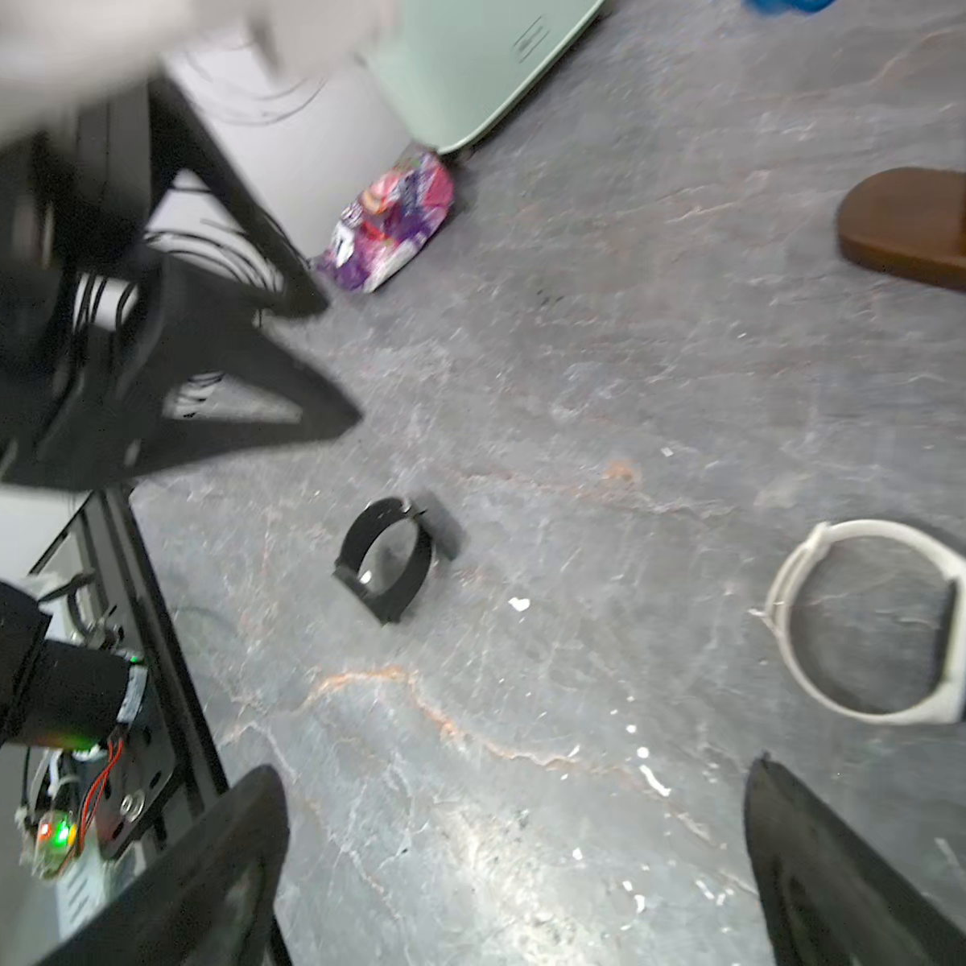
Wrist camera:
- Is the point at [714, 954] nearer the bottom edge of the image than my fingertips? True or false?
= true
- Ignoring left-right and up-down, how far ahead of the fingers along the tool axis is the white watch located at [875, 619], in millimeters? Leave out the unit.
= 97
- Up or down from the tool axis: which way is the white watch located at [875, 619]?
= down
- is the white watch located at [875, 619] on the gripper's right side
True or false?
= true
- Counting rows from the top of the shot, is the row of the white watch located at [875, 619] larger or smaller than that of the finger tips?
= smaller
